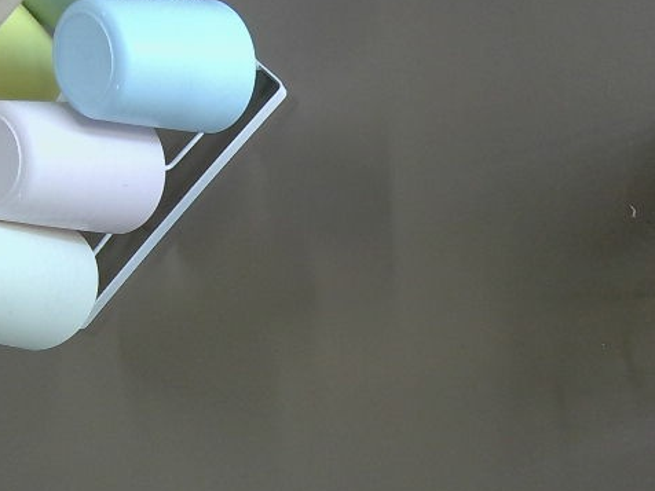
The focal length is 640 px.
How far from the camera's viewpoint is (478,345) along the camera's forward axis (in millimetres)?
414

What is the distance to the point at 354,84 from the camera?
45.2 cm

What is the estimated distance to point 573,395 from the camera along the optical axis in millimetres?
400

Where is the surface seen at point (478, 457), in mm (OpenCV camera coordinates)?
(96, 136, 405)

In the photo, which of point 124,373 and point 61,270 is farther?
point 124,373

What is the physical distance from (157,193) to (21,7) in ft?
0.44

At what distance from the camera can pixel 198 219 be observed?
1.505 feet

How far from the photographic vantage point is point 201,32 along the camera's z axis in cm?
33.5

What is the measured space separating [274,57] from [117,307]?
0.697 feet

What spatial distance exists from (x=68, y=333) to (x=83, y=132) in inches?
4.55

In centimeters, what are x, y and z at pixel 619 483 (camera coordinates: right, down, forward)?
(18.1, 14.7, 38.9)

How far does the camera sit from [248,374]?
43.8cm

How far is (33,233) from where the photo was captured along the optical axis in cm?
33.9

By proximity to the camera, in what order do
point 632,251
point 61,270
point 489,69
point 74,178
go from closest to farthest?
1. point 74,178
2. point 61,270
3. point 632,251
4. point 489,69

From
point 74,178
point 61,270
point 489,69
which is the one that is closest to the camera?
point 74,178

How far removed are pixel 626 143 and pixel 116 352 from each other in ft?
1.23

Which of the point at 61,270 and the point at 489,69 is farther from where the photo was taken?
the point at 489,69

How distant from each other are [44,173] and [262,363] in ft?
0.63

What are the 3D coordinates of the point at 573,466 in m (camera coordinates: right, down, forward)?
(0.154, 0.139, 0.395)

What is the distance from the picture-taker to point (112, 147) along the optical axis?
1.117 feet

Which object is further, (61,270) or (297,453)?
(297,453)

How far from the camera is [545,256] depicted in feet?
1.36

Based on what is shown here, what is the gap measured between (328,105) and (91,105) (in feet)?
0.59
